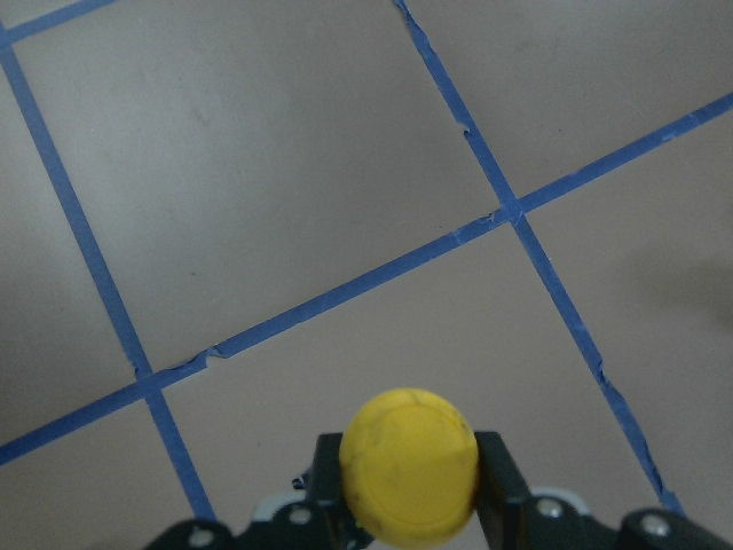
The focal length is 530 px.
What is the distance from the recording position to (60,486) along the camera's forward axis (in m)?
0.295

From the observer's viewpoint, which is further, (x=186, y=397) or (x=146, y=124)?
(x=146, y=124)

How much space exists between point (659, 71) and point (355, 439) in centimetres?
33.3

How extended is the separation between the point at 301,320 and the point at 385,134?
12.7 centimetres

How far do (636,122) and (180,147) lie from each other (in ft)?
0.948

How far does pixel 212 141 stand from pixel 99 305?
119mm

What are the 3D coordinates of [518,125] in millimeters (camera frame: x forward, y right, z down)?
(337, 92, -93)

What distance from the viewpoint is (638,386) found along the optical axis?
12.39 inches

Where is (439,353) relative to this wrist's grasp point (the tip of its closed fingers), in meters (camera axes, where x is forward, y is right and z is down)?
(0.154, 0.028, -0.012)

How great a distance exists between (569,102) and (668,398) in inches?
7.57

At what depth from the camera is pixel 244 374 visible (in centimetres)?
30.8

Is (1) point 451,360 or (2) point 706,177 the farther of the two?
(2) point 706,177

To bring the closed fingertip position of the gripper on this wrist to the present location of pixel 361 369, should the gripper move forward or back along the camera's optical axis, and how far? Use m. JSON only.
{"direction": "forward", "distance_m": 0.151}

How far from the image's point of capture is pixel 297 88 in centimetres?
33.5

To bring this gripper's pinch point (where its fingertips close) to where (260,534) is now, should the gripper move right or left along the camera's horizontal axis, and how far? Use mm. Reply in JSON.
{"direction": "left", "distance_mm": 34}

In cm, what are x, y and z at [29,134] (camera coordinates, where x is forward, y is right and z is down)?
(32.4, -21.2, -8.4)

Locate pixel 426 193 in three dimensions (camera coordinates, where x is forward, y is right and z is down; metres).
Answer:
(0.328, 0.033, -0.049)

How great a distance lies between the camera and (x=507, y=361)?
314mm

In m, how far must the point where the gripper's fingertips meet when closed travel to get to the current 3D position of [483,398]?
0.161

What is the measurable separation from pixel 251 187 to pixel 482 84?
161 millimetres

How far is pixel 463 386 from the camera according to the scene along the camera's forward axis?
1.021ft

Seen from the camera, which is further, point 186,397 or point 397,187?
point 397,187

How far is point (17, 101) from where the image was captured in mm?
327

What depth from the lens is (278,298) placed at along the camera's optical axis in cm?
31.5

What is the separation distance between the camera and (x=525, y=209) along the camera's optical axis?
329 mm
